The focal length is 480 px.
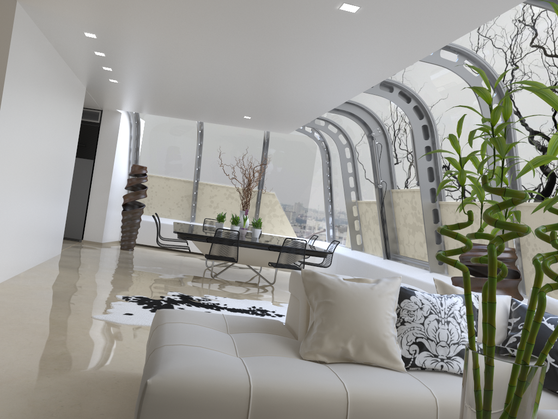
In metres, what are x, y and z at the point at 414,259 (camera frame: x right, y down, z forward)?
(2.14, 0.78, 7.60)

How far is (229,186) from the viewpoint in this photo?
1157 centimetres

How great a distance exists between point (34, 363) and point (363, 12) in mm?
3513

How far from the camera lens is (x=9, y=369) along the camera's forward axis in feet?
10.1

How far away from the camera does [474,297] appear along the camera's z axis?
298cm

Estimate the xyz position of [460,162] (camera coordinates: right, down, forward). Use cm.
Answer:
(54, -14, 143)

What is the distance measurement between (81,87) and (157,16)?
410 cm

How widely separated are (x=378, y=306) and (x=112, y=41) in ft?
14.7

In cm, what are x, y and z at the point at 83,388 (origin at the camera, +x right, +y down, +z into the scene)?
(-119, 109, 295)

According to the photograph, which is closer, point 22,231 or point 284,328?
point 284,328

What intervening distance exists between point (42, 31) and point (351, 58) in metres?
3.55

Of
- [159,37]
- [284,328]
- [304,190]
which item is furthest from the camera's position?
[304,190]

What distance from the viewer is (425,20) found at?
12.5ft

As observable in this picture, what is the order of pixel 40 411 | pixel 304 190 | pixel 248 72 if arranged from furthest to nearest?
pixel 304 190 → pixel 248 72 → pixel 40 411

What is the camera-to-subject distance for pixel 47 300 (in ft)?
16.3

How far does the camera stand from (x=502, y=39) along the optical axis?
4.67m

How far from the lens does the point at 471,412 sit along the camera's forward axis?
49.8 inches

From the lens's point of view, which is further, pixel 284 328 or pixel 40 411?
pixel 284 328

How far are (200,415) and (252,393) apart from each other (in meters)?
0.23

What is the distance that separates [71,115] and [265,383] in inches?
264

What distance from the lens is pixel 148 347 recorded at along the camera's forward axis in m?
2.77

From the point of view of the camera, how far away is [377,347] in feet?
8.51
